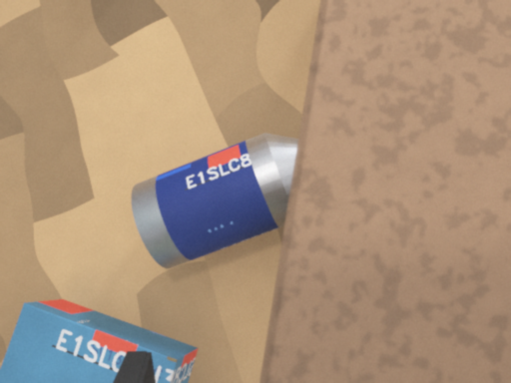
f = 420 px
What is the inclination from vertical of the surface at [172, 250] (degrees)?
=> 38°
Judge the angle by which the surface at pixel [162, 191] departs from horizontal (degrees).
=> 23°
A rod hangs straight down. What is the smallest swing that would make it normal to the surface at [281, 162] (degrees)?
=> 32°
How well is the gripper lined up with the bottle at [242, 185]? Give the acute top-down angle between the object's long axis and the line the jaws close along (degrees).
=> 19°
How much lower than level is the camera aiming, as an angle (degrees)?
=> 75°
